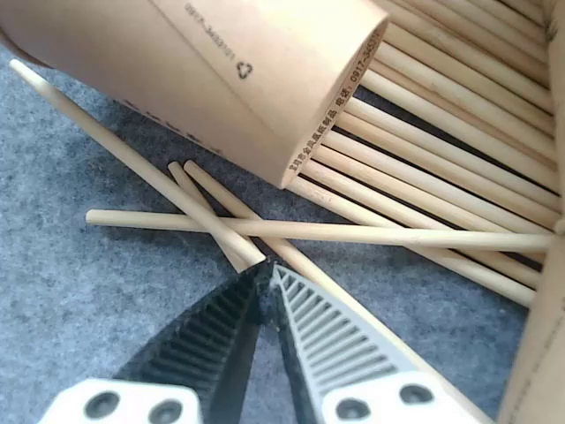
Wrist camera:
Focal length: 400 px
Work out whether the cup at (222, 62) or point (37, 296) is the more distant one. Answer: point (37, 296)
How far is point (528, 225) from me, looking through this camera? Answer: 12.8cm
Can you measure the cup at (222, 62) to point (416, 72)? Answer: 7.5cm
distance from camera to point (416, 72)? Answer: 13.3cm
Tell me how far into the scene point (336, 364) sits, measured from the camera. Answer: 8.2cm
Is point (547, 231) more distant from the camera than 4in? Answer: yes
